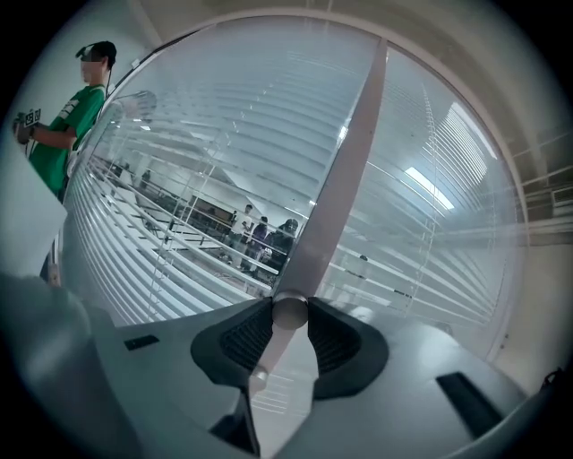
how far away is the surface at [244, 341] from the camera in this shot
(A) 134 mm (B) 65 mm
B

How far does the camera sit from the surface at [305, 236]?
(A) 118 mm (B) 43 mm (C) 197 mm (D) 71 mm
A

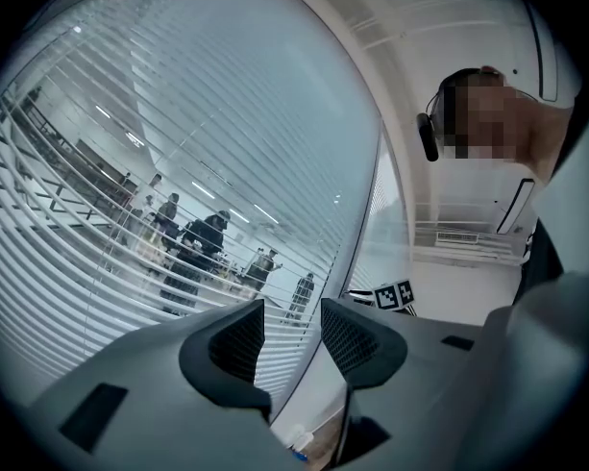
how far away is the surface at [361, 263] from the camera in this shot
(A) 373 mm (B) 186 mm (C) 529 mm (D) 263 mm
C

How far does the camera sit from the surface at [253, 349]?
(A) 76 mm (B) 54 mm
A

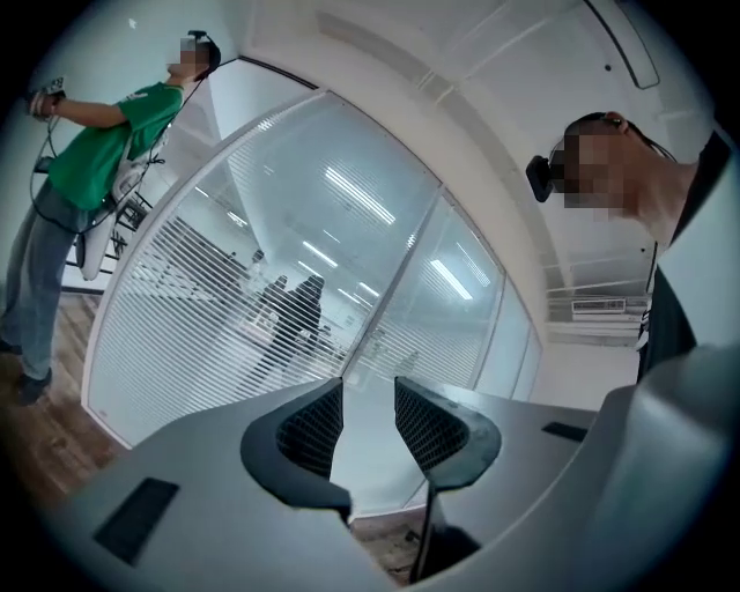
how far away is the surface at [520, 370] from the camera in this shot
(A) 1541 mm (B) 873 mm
A

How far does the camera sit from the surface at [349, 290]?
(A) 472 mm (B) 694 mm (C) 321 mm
B

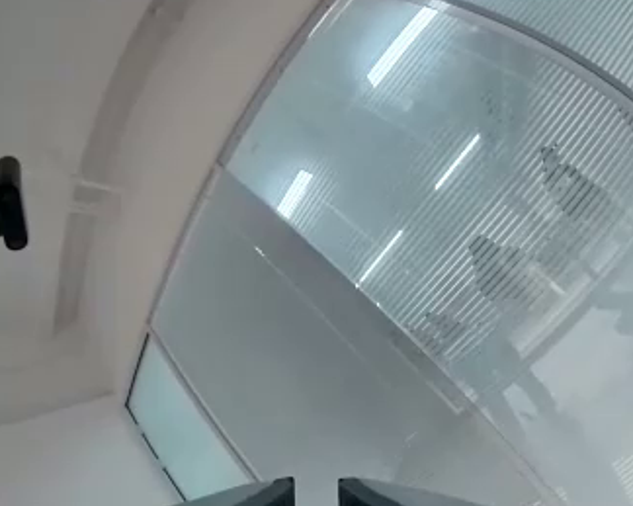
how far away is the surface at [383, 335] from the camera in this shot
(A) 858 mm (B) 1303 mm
A

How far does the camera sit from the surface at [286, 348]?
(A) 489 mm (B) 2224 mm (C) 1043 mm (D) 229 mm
C

